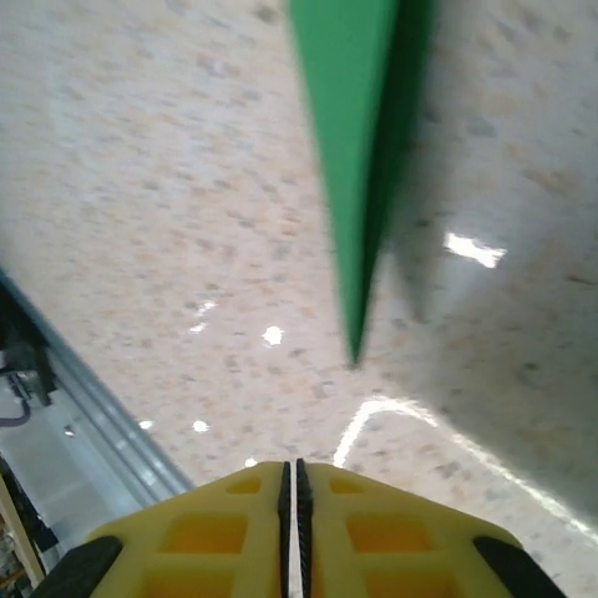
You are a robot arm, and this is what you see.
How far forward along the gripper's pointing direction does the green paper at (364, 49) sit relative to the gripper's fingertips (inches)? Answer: 0.5 inches.
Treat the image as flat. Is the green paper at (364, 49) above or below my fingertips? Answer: Above.
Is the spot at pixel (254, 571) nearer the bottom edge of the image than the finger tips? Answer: Yes.
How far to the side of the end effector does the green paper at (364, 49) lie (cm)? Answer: Right: 1.0 centimetres.
